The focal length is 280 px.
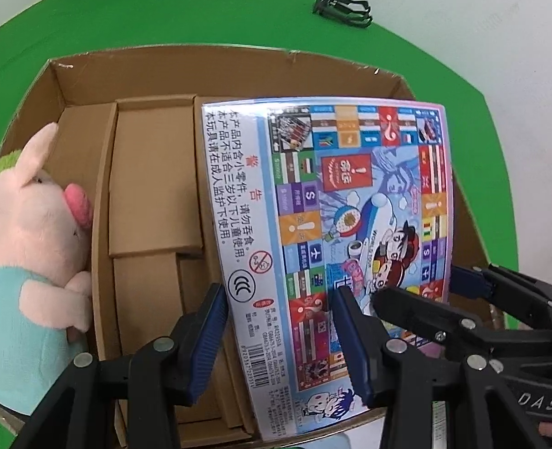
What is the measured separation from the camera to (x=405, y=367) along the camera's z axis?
0.07 metres

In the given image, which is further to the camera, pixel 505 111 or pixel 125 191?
pixel 505 111

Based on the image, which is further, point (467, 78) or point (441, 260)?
point (467, 78)

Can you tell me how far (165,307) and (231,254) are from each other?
0.10 meters

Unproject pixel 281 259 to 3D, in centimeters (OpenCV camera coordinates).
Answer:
(0.2, 1.5, 11.8)

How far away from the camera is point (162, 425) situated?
1.84 inches

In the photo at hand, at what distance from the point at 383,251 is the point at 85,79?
1.195 ft

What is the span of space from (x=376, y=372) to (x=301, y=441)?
0.10 m

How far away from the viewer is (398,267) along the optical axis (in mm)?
138

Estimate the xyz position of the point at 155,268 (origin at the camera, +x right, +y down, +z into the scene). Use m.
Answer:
(-0.085, 0.032, 0.184)

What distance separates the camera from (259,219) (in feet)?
0.38

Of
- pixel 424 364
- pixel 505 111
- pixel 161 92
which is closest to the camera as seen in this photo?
pixel 424 364

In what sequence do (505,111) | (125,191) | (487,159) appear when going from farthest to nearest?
(505,111)
(487,159)
(125,191)

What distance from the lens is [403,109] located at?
0.13 meters

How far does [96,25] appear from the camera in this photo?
43.1 centimetres

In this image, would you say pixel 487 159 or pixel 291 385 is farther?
pixel 487 159

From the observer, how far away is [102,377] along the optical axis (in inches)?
2.51

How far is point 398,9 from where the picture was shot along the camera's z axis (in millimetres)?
642

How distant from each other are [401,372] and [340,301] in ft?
0.15

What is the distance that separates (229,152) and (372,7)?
950mm

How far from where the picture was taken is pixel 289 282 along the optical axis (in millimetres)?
120

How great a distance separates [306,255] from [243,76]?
0.28 metres

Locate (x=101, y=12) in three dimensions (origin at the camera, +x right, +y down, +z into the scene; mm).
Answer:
(-453, -538, 462)
